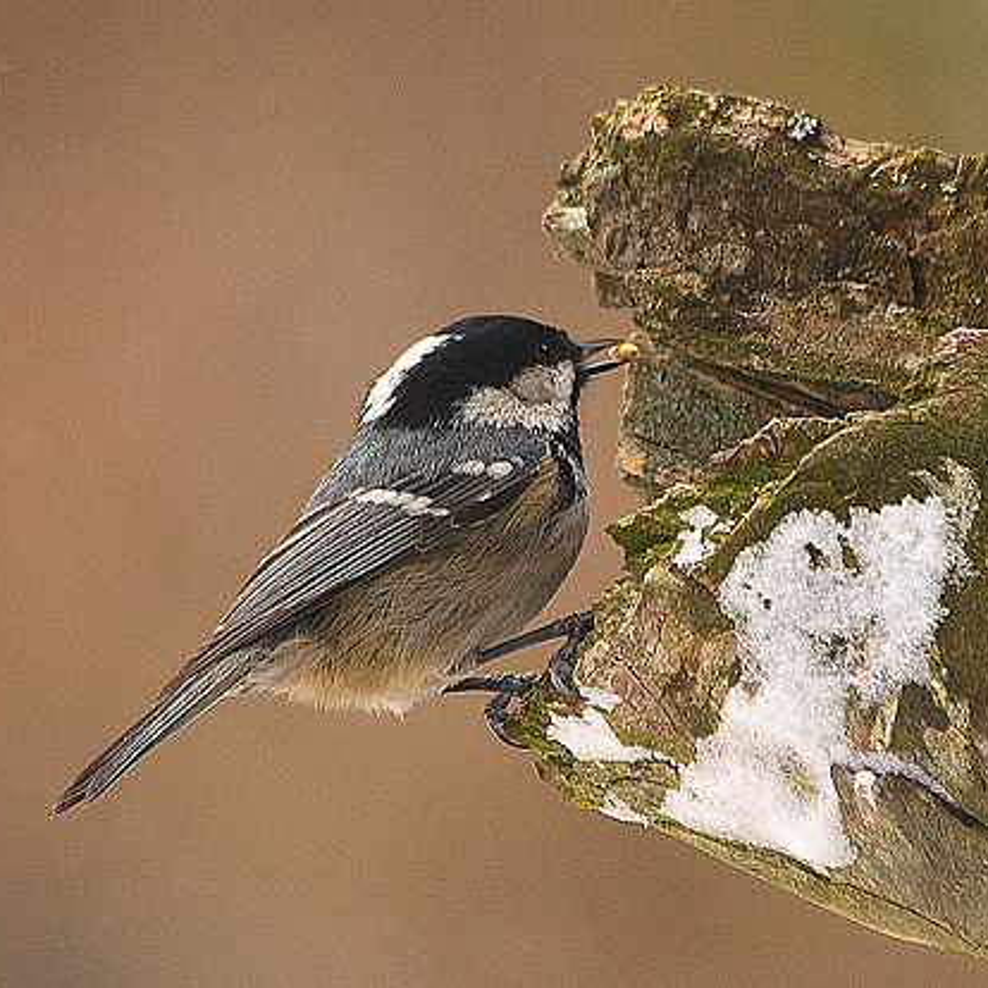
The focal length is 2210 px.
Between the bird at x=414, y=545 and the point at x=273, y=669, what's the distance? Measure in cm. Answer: 2.8 centimetres
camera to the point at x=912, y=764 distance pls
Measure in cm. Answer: 23.6 centimetres
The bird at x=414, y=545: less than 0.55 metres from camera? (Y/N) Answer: Y
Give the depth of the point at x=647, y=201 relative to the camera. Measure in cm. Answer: 28.3 centimetres
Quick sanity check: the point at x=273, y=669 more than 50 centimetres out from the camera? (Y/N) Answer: N
